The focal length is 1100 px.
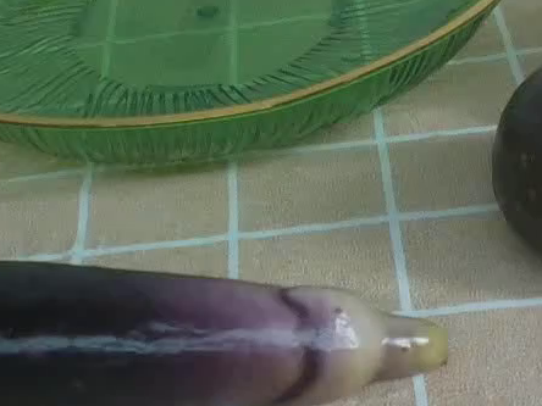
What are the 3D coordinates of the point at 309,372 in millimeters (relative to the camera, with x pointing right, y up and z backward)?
(9, -41, -269)

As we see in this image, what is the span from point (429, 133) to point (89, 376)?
14.7cm

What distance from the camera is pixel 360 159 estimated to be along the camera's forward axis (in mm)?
353

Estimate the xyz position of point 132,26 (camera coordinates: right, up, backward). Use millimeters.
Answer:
(-54, 69, -434)

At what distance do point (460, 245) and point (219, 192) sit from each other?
7.9 cm

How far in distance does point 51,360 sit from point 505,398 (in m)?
0.11

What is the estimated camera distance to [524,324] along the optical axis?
29.1 cm

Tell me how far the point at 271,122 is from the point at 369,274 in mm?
55

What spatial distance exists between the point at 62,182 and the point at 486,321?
14.9 cm

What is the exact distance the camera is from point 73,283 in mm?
275

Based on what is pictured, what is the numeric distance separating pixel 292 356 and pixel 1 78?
197 mm

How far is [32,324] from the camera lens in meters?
0.27

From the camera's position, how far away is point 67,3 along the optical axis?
1.488 feet

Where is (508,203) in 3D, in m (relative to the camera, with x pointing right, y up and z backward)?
(0.063, 0.000, -0.296)

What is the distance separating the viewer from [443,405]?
27.5 cm

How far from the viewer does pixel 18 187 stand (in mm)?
365

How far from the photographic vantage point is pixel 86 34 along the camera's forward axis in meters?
0.43

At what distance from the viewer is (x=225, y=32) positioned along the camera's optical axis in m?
0.42
